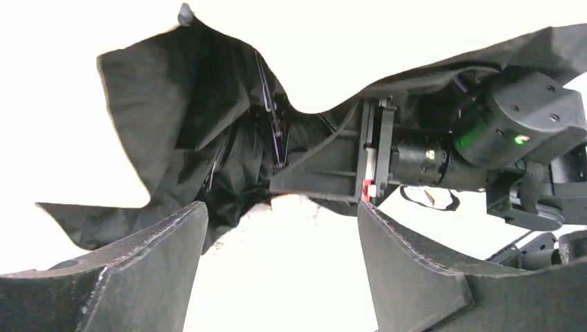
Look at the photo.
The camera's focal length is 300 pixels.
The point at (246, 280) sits 40.1 cm from the camera.
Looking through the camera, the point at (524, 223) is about 27.1 cm away.
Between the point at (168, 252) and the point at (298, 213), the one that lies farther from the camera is the point at (298, 213).
